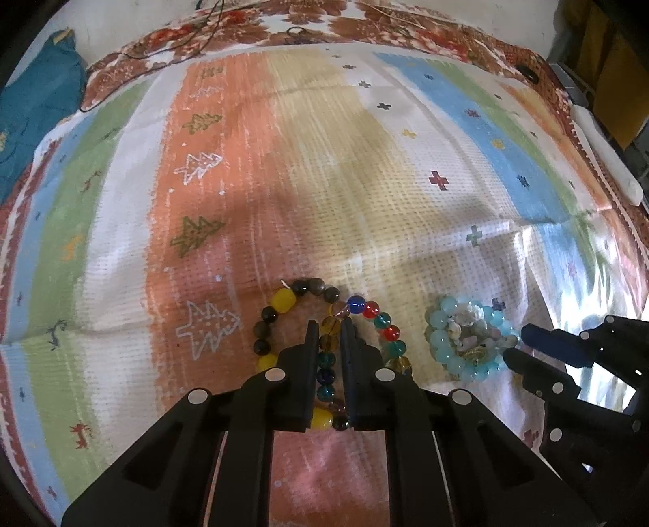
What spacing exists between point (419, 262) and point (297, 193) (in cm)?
9.6

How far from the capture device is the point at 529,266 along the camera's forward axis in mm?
160

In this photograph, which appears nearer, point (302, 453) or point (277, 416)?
point (277, 416)

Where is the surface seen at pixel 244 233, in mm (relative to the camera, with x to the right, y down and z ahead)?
(-54, -22, 154)

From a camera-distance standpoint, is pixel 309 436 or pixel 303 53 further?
pixel 303 53

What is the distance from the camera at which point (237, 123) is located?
7.75 inches

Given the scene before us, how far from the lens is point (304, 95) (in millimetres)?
223

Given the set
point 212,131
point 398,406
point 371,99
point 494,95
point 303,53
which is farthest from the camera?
point 494,95

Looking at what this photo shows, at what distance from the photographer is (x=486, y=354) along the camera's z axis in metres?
0.13

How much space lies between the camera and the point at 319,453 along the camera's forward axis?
11.0 cm

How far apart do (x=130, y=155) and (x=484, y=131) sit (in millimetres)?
413

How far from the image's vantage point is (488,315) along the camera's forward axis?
5.62 inches

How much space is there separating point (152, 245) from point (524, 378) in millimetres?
256

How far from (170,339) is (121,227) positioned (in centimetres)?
10.4

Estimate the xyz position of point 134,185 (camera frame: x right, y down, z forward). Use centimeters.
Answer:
(-17.0, -7.1, 16.0)

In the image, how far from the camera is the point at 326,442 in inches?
4.45

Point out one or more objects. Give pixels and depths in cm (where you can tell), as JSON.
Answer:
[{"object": "yellow-and-dark bracelet", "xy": [280, 308]}, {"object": "striped cloth", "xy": [365, 170], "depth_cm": 18.1}, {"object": "multicoloured bracelet", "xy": [325, 353]}]

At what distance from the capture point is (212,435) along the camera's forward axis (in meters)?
0.06
